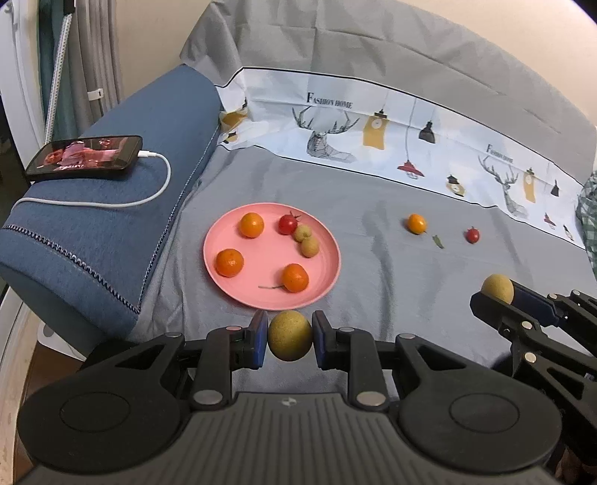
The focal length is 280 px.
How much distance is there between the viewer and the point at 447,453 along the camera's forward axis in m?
0.037

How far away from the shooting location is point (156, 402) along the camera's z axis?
54mm

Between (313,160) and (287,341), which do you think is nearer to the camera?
(287,341)

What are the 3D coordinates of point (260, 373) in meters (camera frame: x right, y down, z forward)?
(-0.037, 0.149, 0.309)

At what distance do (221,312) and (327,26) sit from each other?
69.4 cm

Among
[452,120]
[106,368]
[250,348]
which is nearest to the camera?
[106,368]

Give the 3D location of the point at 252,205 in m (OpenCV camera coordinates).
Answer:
(-0.065, -0.073, 0.457)

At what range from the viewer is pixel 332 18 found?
51.7 centimetres

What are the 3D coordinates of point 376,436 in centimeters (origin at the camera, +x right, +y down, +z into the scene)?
(1.8, 3.9, 4.6)

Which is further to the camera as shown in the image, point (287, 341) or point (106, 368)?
point (287, 341)

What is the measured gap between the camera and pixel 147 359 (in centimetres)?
8.0

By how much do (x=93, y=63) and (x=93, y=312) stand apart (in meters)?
0.779

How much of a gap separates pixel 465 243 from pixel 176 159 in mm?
587

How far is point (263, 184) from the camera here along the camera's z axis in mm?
530

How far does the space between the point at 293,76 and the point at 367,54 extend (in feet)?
0.673

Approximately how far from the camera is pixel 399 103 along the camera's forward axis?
2.121 ft

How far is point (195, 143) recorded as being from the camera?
1.545 ft

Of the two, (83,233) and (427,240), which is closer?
(83,233)

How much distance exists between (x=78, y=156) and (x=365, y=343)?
0.362 metres

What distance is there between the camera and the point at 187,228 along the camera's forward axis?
1.337 feet

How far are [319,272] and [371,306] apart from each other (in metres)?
0.093

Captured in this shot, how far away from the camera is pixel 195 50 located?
0.563 m

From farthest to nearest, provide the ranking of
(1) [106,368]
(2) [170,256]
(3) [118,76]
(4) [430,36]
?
(3) [118,76] > (4) [430,36] > (2) [170,256] > (1) [106,368]
